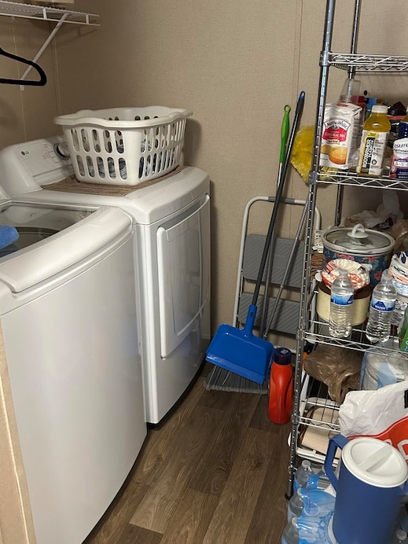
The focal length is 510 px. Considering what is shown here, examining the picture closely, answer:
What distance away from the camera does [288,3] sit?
1960 millimetres

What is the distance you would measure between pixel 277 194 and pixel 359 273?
0.72m

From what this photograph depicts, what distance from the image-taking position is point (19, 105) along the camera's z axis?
2139mm

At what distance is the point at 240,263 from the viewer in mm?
2324

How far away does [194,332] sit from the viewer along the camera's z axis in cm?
221

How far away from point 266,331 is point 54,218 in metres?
1.17

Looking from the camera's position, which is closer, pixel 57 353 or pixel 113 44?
pixel 57 353

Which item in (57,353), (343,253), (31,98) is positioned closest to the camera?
(57,353)

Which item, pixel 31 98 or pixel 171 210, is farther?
pixel 31 98

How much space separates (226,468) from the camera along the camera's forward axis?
6.20 ft

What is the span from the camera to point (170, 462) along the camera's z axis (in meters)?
1.91

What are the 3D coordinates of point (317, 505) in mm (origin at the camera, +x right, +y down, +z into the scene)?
(330, 680, 1522)

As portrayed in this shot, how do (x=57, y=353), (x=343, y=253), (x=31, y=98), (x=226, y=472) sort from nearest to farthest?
(x=57, y=353), (x=343, y=253), (x=226, y=472), (x=31, y=98)

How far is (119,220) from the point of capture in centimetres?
154

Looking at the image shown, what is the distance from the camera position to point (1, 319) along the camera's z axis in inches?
41.4

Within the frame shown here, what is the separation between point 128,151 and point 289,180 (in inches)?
30.6

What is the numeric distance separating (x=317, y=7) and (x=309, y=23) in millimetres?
62

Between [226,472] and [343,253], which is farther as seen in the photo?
[226,472]

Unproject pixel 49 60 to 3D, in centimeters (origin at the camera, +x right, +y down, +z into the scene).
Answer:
(-72, -98, 232)

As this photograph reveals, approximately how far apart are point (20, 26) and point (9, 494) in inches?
72.3

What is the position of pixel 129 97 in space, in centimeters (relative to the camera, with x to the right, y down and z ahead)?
(-35, -81, 232)

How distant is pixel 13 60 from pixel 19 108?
20 centimetres

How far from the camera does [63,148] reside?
2029 mm
